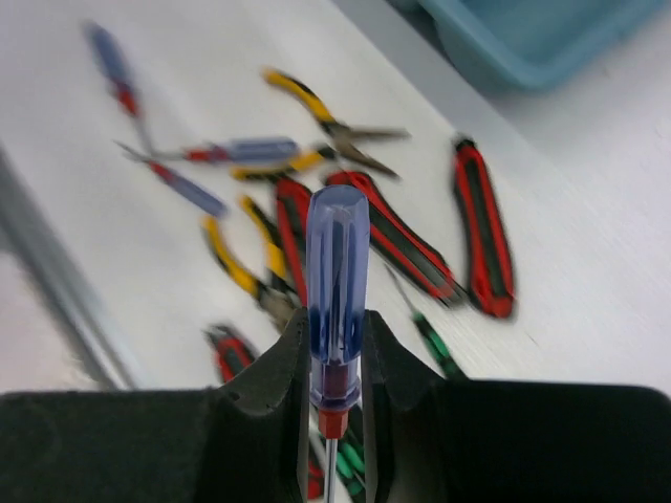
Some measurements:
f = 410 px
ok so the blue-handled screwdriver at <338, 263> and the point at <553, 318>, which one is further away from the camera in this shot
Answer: point at <553, 318>
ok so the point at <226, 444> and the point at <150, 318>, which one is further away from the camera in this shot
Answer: point at <150, 318>
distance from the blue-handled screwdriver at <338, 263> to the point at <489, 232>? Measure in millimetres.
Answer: 246
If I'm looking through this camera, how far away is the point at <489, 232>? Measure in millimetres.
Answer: 341
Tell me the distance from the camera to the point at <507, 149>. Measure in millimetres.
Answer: 369
